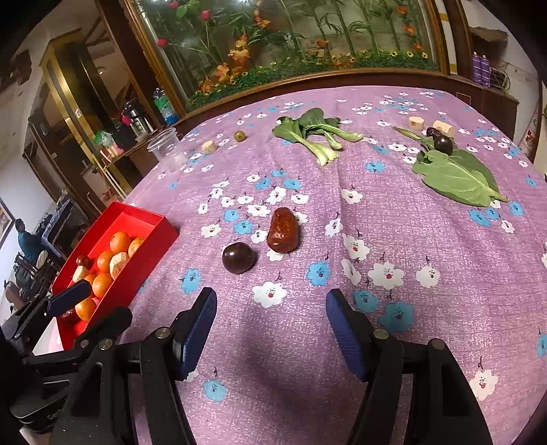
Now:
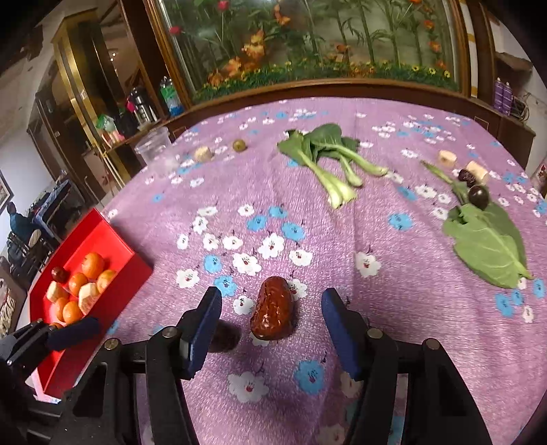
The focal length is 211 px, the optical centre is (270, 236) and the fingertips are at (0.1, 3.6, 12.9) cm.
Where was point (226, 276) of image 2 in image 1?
[243, 221]
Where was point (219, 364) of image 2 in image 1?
[244, 282]
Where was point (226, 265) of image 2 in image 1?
[242, 213]
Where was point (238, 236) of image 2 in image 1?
[249, 195]
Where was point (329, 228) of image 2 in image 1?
[319, 176]
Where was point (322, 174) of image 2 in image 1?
[310, 144]
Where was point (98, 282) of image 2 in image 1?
[129, 248]
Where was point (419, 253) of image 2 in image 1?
[392, 185]
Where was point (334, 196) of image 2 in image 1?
[321, 157]
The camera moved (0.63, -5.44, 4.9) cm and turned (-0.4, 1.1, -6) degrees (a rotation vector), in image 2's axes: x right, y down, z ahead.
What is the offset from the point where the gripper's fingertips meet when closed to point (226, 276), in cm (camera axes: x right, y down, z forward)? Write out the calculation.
Same point in image 1: (243, 221)
Lens distortion: small
Corrected for the turn = (243, 221) rotated by (0.4, -1.1, 6) degrees = (241, 217)
Disparity in y = 217 - 276 = -59 px
Pixels from centre = 217 - 236 = -19 px
Depth = (focal length × move down - pixels from centre × move ahead) / disparity = (211 × (-5.44) - (-19) × 4.9) / (-59) = (-1147.84 - (-93.1)) / (-59) = -1054.74 / (-59) = 17.9 cm
Right of the camera ≈ -3.9 cm
Down from the camera ≈ 3.6 cm
Offset = (right, down, depth) - fingertips = (-3.9, 3.6, 17.9) - (0.1, 3.6, 12.9) = (-4.0, 0.0, 5.0) cm
Would closing now pinch that exact spot? no
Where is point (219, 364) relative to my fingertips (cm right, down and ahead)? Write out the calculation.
Same point in image 1: (244, 282)
Lens distortion: too large to triangulate
Estimated depth ≈ 12.3 cm
Right of the camera ≈ -3.5 cm
Down from the camera ≈ 8.9 cm
Offset = (right, down, depth) - fingertips = (-3.5, 8.9, 12.3) - (0.1, 3.6, 12.9) = (-3.6, 5.3, -0.6) cm
Would closing now pinch that exact spot? no
